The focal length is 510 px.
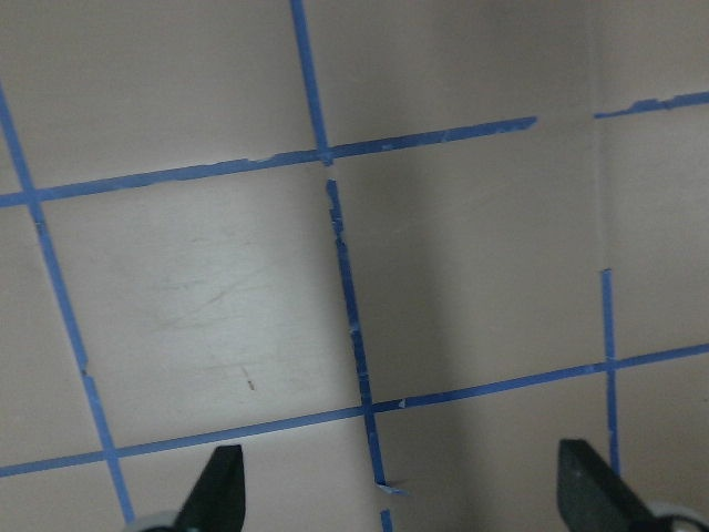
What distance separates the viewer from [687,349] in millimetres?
475

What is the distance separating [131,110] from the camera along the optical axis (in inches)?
16.62

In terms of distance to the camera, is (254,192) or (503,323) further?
(503,323)

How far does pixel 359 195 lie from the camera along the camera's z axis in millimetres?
440

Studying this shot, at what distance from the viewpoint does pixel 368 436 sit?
1.615 ft

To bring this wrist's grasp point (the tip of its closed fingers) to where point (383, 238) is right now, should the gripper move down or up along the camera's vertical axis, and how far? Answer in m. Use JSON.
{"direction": "up", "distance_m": 0.082}

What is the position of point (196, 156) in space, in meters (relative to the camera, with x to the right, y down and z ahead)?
(-0.137, -0.091, 0.431)

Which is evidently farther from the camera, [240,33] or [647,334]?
[647,334]

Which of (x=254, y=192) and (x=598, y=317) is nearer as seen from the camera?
(x=254, y=192)

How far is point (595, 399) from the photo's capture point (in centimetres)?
48.6

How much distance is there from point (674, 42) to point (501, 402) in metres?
0.342

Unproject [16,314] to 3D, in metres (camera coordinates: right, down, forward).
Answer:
(-0.311, 0.044, 0.462)

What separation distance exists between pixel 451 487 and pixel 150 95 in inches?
17.80

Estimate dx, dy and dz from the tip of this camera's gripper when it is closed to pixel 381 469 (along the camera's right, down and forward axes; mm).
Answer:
(10, 141, 340)

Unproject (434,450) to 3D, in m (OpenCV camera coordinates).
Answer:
(0.073, 0.180, 0.496)

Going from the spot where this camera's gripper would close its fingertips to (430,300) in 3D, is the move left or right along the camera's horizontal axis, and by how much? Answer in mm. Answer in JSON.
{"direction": "right", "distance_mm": 52}

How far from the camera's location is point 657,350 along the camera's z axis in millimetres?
475

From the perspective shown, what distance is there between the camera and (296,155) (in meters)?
0.432

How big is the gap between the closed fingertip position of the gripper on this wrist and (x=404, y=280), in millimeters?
302

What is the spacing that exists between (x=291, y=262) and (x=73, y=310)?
0.203m

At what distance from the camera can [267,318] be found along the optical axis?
1.524 ft

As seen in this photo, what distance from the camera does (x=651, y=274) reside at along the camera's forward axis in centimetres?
45.8

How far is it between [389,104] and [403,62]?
3.5cm

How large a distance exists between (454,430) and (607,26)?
0.376 meters

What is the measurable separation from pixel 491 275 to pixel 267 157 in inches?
8.68
